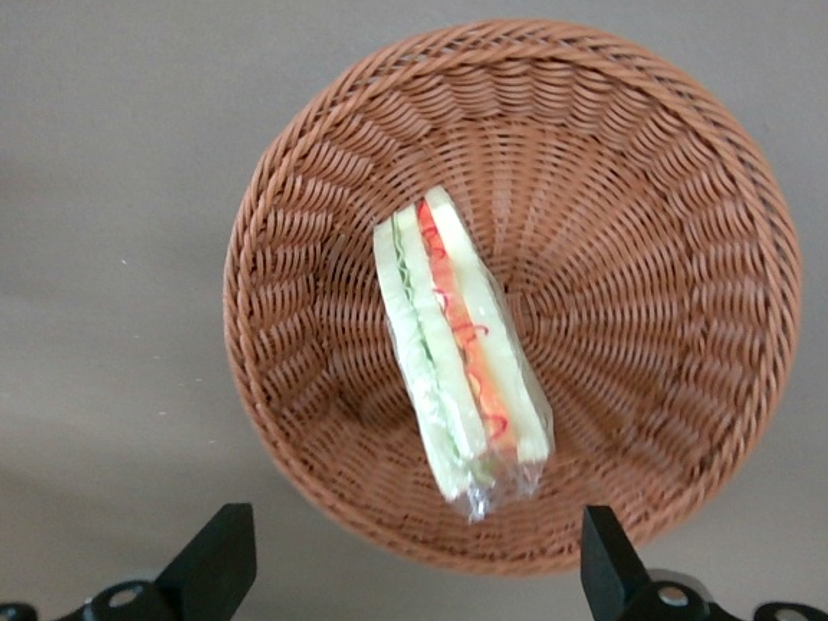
Looking down from my wrist, is the basket @ (661, 242) off to my left? Yes or no?
No

find the forward offset of the basket @ (661, 242) from the fingertips along the approach axis
Tell me briefly.
15.9 cm along the approach axis.

